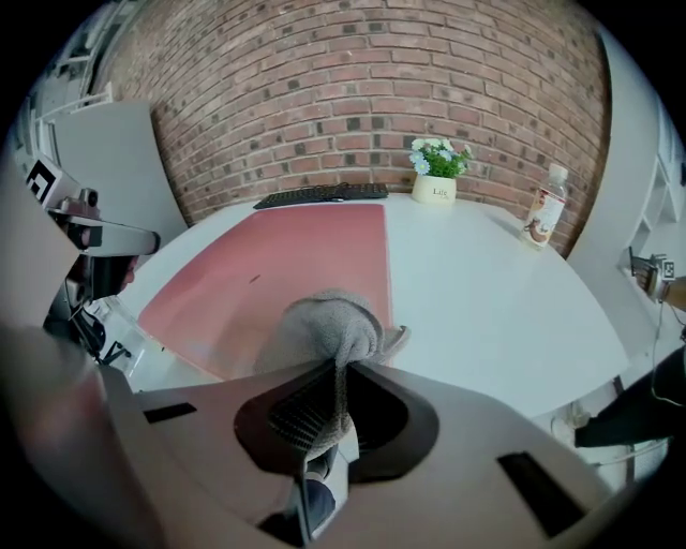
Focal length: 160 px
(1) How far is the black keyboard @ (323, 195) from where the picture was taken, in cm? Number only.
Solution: 44.3
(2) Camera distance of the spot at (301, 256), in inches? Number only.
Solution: 9.3
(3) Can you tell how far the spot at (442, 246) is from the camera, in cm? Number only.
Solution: 23.5
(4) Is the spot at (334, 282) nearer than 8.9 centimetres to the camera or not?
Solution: nope
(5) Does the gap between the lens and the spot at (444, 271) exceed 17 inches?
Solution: nope
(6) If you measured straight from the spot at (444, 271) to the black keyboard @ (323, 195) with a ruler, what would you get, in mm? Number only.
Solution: 396
